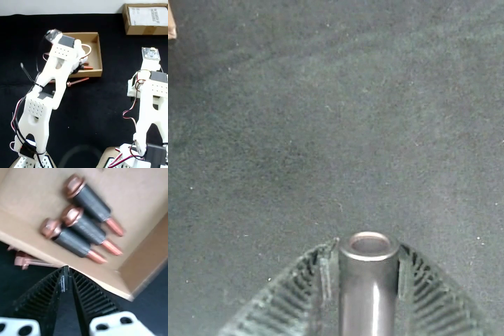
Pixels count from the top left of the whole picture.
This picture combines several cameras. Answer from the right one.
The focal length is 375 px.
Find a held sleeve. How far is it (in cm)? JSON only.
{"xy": [366, 306], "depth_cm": 12.1}
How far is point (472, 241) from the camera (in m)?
0.196
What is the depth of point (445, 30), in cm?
17.5
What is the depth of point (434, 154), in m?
0.187
